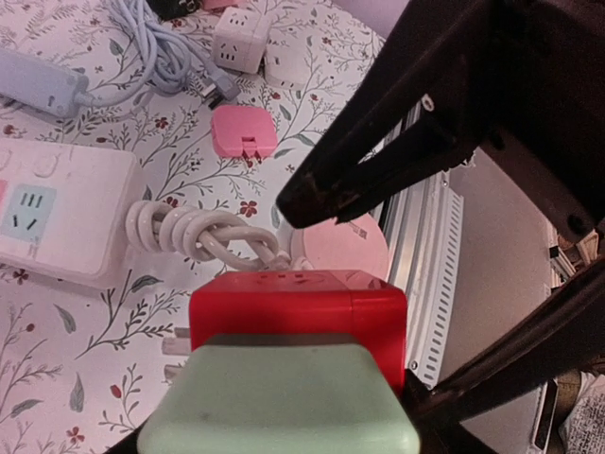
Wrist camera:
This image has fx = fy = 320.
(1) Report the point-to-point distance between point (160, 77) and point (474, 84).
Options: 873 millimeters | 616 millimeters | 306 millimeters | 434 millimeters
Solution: 306 millimeters
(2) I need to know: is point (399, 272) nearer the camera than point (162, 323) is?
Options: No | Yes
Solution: No
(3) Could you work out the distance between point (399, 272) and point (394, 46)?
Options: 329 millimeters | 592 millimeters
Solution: 329 millimeters
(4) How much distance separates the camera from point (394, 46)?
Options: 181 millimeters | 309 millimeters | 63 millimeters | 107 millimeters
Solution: 63 millimeters
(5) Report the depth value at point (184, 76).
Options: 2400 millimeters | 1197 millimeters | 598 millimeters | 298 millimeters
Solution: 298 millimeters
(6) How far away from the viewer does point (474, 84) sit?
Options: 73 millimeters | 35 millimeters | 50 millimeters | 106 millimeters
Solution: 73 millimeters
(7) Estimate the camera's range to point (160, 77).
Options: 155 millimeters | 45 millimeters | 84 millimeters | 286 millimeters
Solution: 286 millimeters
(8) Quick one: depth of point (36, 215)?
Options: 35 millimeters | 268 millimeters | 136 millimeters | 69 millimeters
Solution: 136 millimeters
